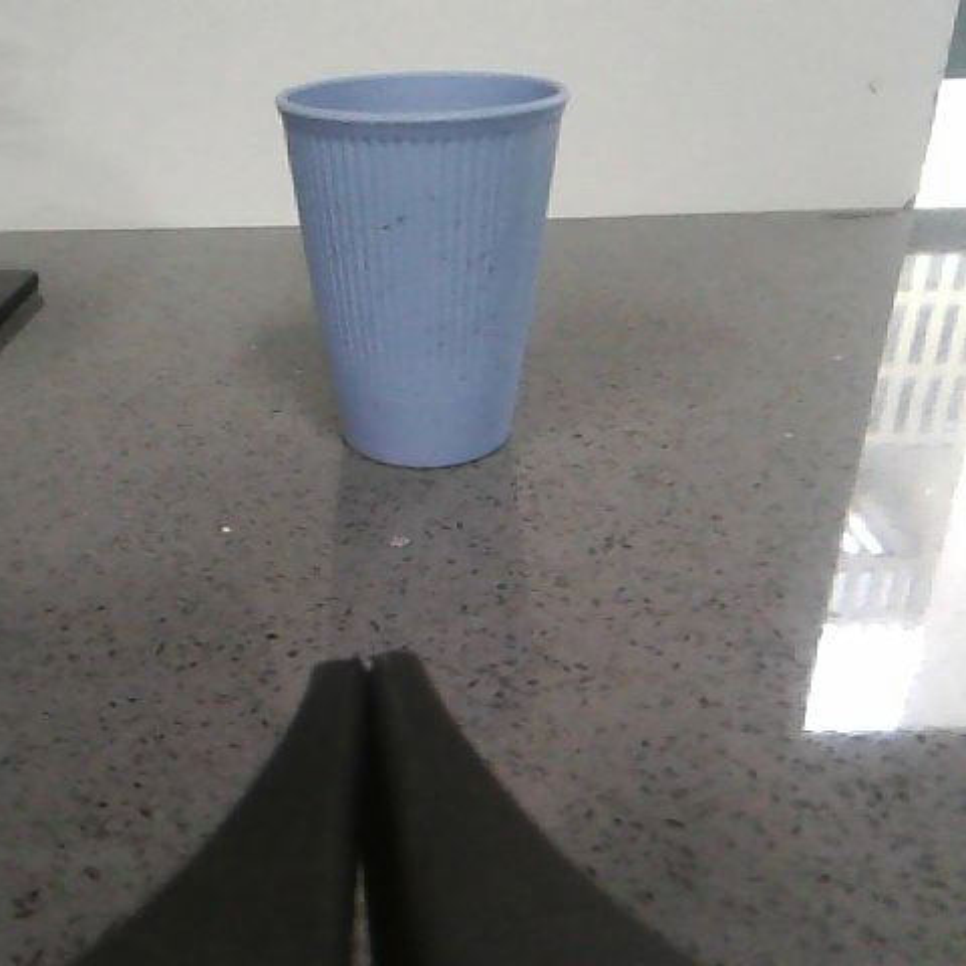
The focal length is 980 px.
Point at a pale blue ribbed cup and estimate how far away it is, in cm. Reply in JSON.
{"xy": [421, 172], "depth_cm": 25.0}
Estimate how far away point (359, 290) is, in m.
0.28
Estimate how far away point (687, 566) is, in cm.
25.6
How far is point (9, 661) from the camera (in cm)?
23.1
